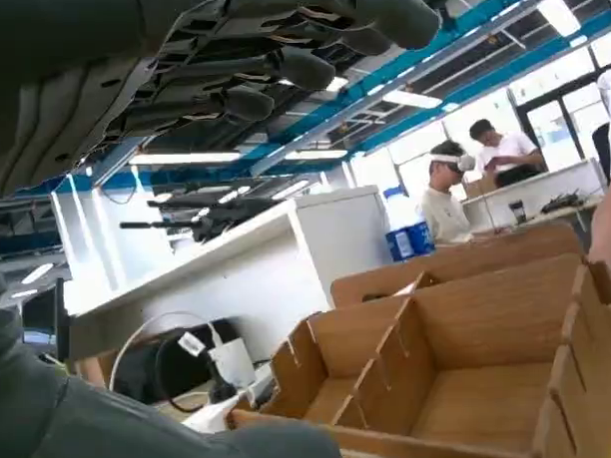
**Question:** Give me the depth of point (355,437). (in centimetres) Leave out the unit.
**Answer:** 17.7

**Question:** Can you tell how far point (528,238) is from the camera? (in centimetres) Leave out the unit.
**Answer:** 22.8

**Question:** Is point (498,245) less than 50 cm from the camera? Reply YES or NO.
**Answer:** YES

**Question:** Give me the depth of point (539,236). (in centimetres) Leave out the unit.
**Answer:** 22.4

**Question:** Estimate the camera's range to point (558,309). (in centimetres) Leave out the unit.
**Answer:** 20.4

